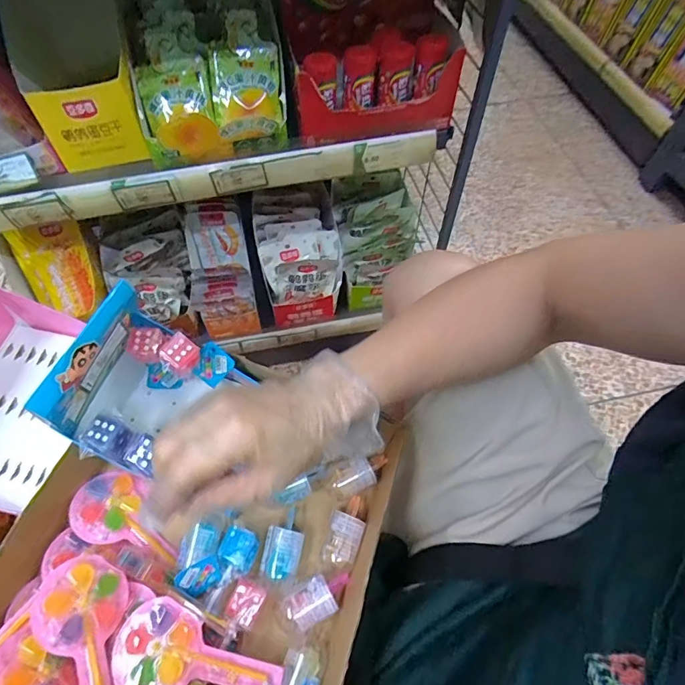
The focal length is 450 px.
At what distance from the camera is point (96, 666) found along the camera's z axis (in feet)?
1.161

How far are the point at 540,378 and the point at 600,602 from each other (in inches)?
6.85

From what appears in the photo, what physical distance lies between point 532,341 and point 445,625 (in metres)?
0.248

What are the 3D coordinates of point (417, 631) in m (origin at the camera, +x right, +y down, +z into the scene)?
(0.063, 0.247, 0.406)

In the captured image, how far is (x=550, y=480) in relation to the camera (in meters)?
0.399

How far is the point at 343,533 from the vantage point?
0.419 metres

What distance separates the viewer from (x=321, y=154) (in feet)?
1.648

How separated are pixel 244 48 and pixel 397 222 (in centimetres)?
33.7

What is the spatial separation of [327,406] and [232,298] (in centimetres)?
33.9

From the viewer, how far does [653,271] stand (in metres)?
0.294

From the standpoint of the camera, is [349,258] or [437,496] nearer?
[437,496]

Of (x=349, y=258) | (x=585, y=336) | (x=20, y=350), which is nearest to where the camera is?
(x=585, y=336)

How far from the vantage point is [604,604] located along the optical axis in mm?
279

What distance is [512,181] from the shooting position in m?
1.200

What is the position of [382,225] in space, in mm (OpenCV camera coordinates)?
(62, -185, 699)

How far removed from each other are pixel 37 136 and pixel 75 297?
26.2 cm

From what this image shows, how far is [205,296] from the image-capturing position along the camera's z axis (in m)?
0.602

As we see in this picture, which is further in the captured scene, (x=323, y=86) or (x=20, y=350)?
(x=20, y=350)

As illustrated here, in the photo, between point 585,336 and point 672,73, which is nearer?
point 585,336

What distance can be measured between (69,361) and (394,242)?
19.23 inches

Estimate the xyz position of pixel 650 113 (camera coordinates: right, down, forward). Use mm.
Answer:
(802, -600, 1178)

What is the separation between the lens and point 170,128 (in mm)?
440

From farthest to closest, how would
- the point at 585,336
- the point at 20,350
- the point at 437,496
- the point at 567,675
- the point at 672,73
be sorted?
the point at 672,73
the point at 20,350
the point at 437,496
the point at 585,336
the point at 567,675
